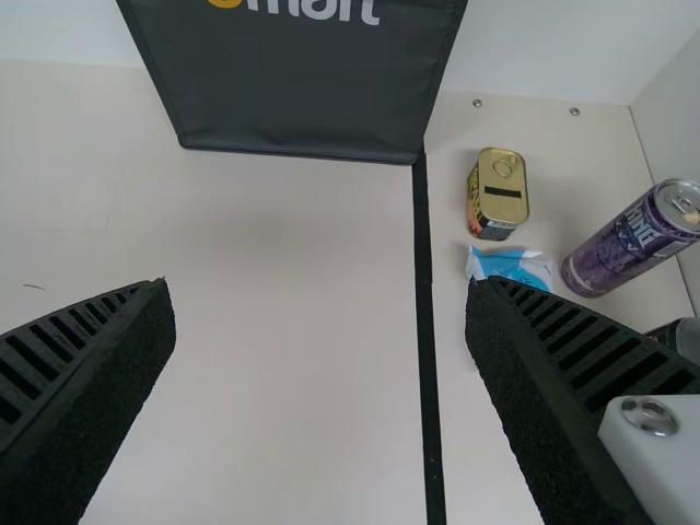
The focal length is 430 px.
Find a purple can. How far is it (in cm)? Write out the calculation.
Location: (660, 224)
Edge pixels: (620, 214), (652, 267)
Size in pixels = sqrt((652 - 620)**2 + (267 - 214)**2) = 62 px
Physical size ~ 5.6 cm
Depth = focal length * physical size / size in pixels = 430 * 5.6 / 62 = 38.8 cm
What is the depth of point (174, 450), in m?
0.386
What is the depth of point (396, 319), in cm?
45.3
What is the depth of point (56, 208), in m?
0.479
